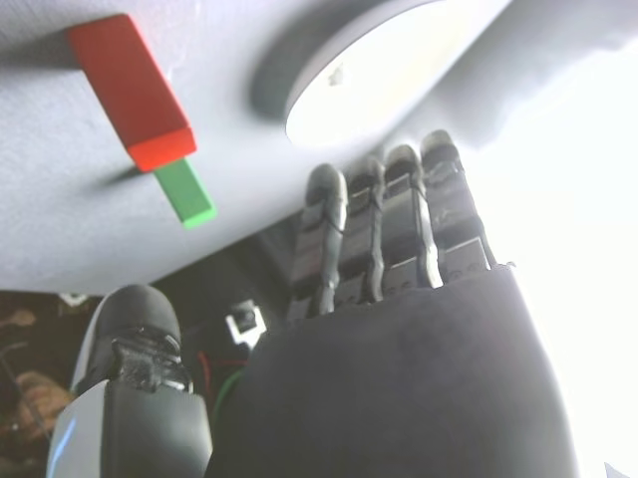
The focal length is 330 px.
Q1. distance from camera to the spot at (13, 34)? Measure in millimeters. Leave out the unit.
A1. 126

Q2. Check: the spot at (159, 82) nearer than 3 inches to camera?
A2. no

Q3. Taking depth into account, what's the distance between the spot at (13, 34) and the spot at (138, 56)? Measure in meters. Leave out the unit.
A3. 0.046

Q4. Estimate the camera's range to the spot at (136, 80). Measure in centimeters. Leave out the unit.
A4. 14.0

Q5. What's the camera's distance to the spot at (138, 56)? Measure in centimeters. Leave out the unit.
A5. 14.2

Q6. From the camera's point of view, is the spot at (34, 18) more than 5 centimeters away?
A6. yes

